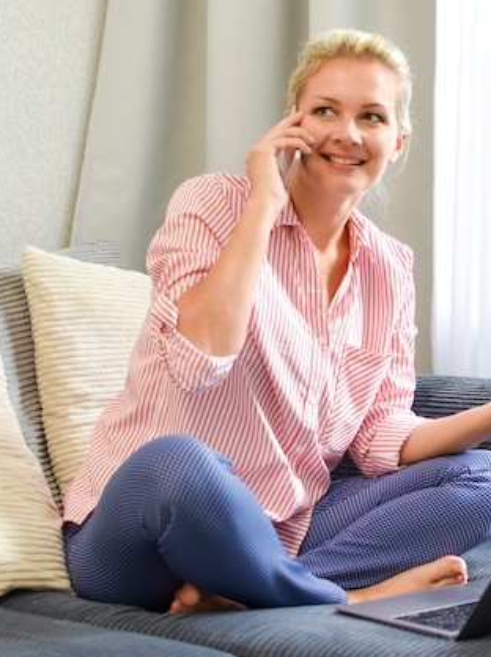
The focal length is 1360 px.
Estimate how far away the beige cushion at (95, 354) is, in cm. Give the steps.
Opposite edges: (31, 247), (65, 492)
Real span ≈ 39.2 cm
Span in the image = √((65 - 31)² + (492 - 247)²) = 247 px
Depth = focal length × real span / span in the image = 1360 × 39.2 / 247 = 215.8 cm
